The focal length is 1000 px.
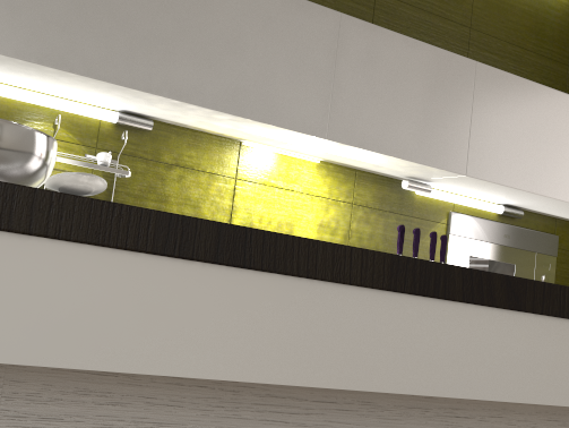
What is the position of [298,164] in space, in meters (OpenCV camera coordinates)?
(0.05, -0.18, 3.60)

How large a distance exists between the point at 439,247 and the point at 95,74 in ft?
5.70

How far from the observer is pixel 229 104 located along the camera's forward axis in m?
3.04

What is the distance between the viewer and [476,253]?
4.09 meters

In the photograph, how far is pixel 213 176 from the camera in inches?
133

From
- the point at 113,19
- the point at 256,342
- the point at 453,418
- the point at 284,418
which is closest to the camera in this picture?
the point at 256,342

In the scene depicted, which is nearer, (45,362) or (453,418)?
(45,362)

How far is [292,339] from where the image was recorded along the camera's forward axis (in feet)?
4.37

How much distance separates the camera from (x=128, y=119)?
3167 mm

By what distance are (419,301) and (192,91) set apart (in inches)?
64.8

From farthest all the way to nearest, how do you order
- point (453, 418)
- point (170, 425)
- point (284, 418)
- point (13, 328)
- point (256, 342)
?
1. point (453, 418)
2. point (284, 418)
3. point (170, 425)
4. point (256, 342)
5. point (13, 328)

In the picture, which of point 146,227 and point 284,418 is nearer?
point 146,227

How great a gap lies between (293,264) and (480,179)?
2.44m

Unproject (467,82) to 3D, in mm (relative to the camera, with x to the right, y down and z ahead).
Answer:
(670, -482, 3635)

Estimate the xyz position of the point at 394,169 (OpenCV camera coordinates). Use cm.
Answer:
(40, -16, 366)

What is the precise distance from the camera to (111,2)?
2.82 metres

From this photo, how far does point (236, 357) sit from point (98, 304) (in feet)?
0.67

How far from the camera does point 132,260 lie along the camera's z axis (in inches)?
47.2

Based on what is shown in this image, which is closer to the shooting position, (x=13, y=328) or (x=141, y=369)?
(x=13, y=328)

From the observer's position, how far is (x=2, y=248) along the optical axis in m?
1.11

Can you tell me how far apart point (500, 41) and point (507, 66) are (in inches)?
4.3

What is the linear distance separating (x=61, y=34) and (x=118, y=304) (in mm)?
1704

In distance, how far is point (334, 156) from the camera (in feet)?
11.6
